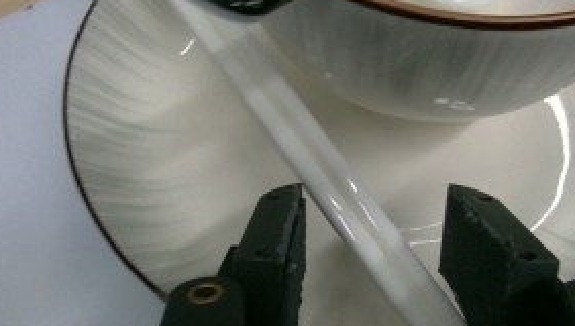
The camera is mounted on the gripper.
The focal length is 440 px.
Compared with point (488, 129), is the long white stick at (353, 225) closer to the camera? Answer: Yes
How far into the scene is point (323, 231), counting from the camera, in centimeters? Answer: 12.8 centimeters
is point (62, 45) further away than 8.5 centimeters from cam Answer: Yes
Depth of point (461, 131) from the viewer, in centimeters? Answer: 14.6 centimeters
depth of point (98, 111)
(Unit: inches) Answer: 5.2 inches
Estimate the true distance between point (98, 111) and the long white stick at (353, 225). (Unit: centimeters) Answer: 8.4 centimeters
